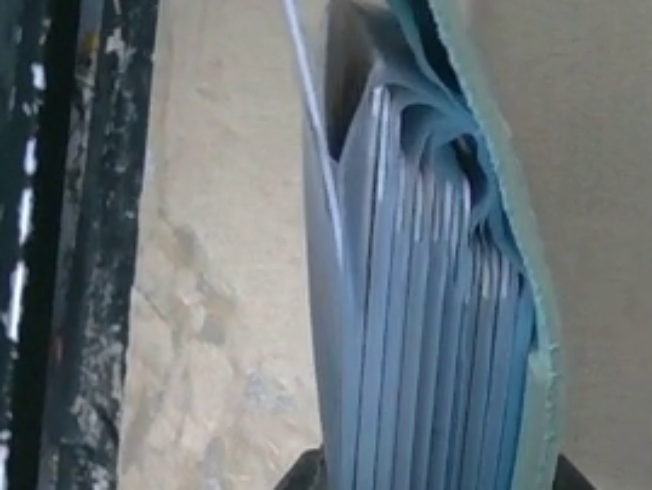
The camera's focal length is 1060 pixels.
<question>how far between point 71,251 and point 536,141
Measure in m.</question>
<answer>~0.129m</answer>
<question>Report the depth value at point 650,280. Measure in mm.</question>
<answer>I'd say 182mm.</answer>
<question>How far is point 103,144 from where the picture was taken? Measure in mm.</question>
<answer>That's 267mm.</answer>
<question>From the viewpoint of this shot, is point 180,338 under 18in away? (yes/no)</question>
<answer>Yes</answer>
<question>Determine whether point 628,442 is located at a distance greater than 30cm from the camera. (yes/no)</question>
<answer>No</answer>
